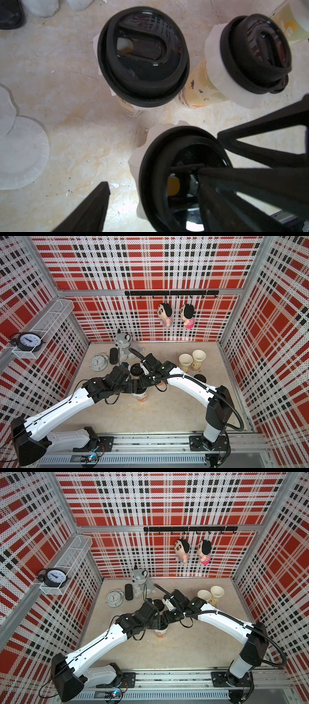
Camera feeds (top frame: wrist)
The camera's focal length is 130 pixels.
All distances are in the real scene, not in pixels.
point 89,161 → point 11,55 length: 24.4 cm
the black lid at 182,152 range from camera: 10.3 cm
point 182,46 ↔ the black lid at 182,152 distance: 8.7 cm
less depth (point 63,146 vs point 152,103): point 152,103
